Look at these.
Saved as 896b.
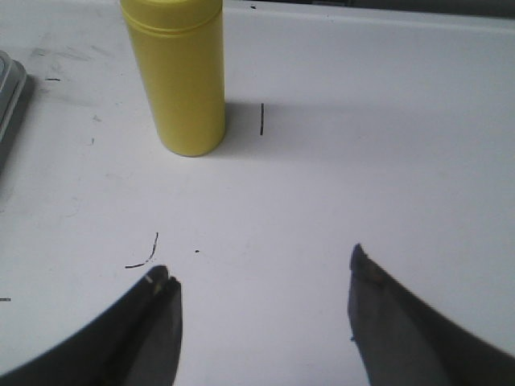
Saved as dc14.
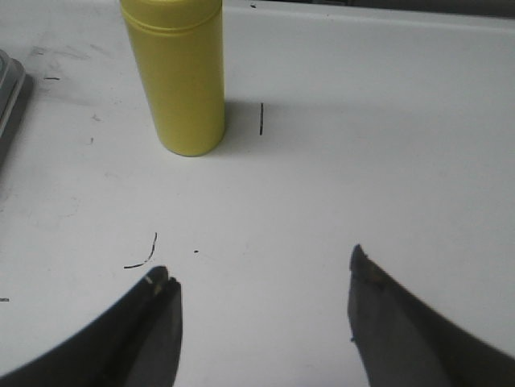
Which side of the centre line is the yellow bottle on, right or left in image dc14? left
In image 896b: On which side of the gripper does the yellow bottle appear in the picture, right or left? left
